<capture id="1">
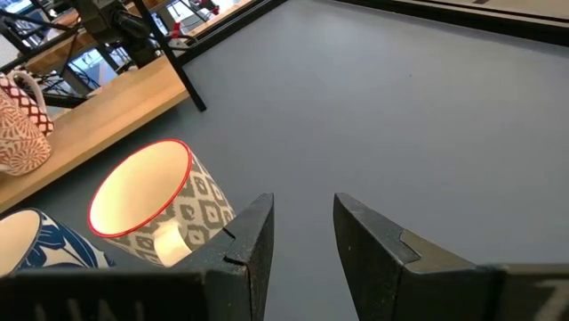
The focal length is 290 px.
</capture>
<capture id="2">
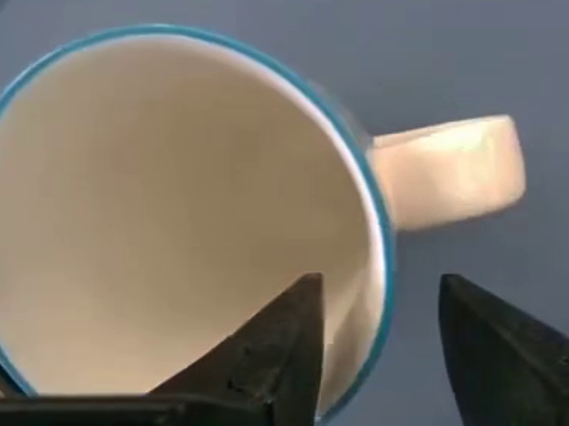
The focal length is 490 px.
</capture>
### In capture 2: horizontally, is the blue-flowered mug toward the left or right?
left

